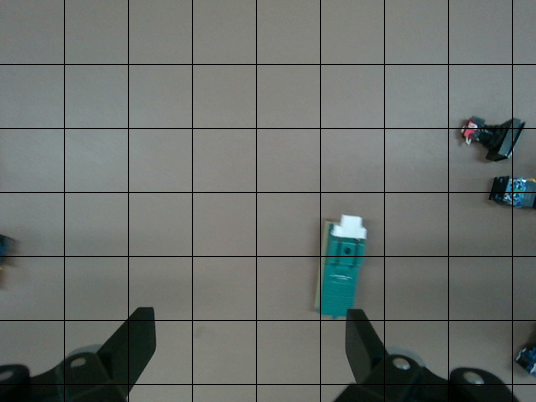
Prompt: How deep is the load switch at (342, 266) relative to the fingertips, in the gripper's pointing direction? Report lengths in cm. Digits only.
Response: 24.5

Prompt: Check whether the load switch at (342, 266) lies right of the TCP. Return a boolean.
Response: true

